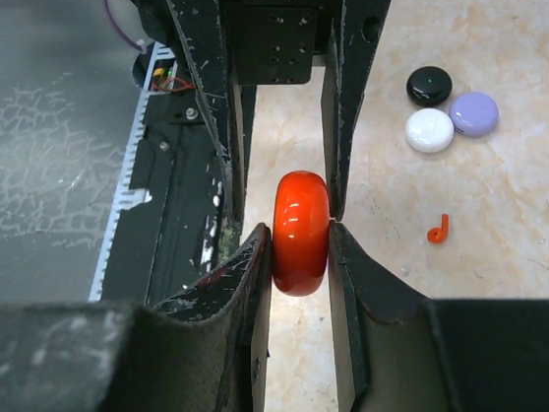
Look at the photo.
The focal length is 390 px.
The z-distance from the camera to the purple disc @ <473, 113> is 39.5 centimetres.
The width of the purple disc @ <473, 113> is 4.7 centimetres.
